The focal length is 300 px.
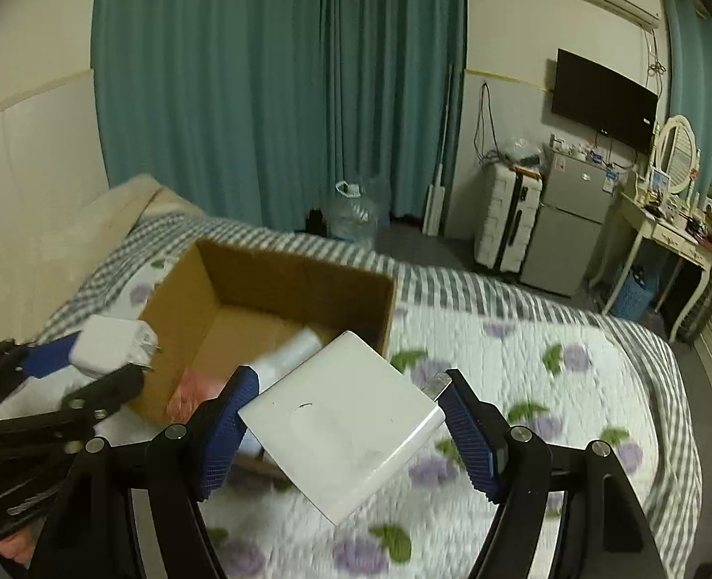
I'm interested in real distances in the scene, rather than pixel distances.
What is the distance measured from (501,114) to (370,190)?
0.977 meters

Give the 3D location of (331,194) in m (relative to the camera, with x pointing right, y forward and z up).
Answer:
(-0.184, 2.198, 0.711)

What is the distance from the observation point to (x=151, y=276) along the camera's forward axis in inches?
16.03

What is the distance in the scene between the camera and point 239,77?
1083 millimetres

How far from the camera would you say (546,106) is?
4.255ft

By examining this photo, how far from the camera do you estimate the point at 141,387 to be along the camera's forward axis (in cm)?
12.7

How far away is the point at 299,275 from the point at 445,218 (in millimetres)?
1911

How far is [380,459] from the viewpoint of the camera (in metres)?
0.078

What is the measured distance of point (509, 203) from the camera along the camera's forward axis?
1.374 metres

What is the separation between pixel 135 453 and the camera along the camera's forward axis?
61 mm

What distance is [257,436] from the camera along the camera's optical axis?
0.264 feet

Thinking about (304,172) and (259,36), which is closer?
(259,36)

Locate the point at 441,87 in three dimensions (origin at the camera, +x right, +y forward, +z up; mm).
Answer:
(556, 1580, 1286)

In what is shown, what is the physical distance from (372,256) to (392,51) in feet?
6.019

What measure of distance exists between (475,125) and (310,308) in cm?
180.1

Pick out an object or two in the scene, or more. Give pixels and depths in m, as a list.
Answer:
- box (177,295): 0.279 m
- bed (546,379): 0.296 m
- larger white power adapter (344,425): 0.084 m

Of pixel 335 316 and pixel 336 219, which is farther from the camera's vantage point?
pixel 336 219

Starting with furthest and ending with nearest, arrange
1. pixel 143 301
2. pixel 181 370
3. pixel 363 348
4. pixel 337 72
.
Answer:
1. pixel 337 72
2. pixel 143 301
3. pixel 181 370
4. pixel 363 348
